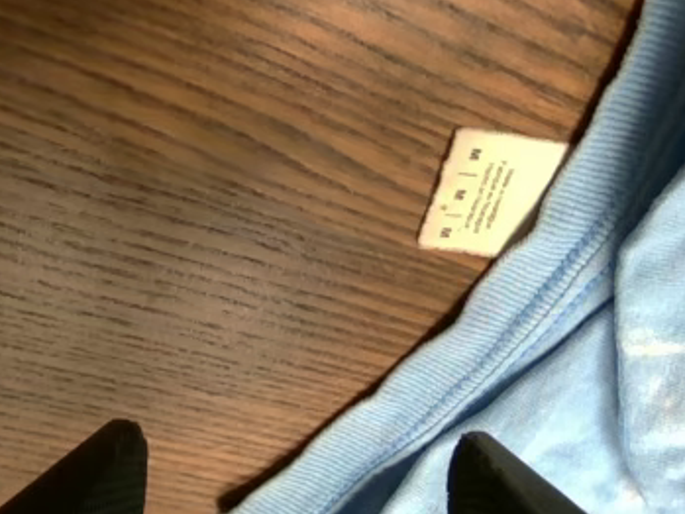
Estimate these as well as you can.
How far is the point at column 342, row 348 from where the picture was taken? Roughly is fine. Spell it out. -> Six inches
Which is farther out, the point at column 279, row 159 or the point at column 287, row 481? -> The point at column 287, row 481
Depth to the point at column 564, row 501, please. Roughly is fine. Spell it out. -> Three inches
